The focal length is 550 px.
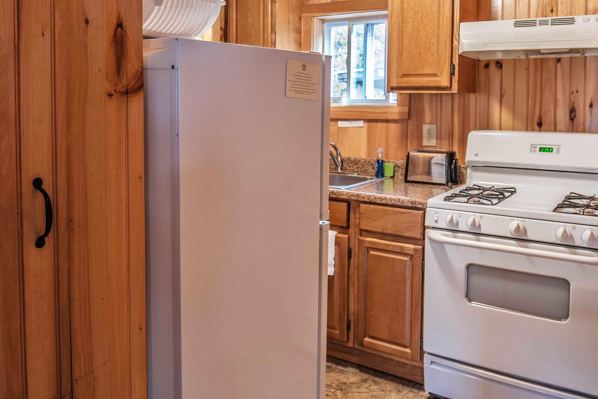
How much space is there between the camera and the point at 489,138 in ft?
9.78

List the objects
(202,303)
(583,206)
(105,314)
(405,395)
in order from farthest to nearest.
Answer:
1. (405,395)
2. (583,206)
3. (202,303)
4. (105,314)

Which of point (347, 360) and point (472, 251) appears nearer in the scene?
point (472, 251)

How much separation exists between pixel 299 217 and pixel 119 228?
2.12ft

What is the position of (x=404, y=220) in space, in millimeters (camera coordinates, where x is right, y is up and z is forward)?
(521, -89, 2780)

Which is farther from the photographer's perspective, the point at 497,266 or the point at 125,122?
the point at 497,266

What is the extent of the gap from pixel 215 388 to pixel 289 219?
1.65ft

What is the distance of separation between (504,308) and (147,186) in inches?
69.8

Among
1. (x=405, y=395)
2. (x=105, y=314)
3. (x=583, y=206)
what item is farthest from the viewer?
(x=405, y=395)

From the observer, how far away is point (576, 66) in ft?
9.38

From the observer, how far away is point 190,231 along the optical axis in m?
1.40

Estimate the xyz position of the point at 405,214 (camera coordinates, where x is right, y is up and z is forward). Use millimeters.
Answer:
(527, -59, 2774)

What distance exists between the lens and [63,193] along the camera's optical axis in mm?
1017

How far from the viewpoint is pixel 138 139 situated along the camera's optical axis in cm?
129

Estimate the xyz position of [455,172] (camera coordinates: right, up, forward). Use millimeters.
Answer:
(898, 170, 3186)

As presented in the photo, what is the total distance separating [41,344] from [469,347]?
2074 mm

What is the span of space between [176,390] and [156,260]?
1.08 feet

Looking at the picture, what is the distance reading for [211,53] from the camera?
1.37m

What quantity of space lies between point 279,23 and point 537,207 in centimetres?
193

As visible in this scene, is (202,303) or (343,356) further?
(343,356)

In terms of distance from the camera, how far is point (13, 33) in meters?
0.89

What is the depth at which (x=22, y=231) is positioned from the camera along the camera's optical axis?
37.8 inches

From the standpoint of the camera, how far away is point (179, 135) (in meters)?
1.34
